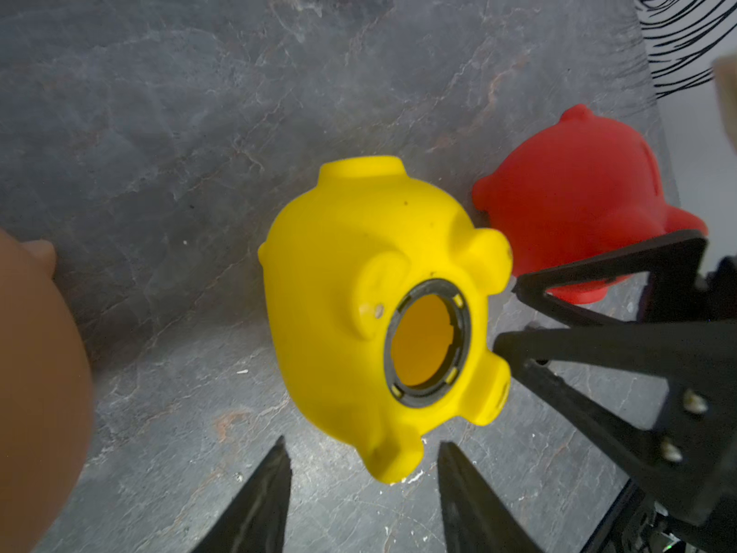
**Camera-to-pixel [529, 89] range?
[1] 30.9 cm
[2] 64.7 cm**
[1]

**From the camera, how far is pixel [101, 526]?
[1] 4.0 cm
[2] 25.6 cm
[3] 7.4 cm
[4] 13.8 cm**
[4]

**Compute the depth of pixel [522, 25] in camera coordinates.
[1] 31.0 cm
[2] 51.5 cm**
[1]

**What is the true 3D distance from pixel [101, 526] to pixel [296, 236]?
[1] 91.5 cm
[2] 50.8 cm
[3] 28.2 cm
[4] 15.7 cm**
[4]

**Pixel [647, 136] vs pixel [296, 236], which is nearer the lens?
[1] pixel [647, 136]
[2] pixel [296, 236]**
[2]

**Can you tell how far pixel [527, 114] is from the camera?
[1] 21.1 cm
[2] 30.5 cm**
[2]

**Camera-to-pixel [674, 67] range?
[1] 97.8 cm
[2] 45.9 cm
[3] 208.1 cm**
[2]

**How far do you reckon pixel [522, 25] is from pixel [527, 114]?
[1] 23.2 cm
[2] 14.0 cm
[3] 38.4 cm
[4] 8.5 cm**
[4]

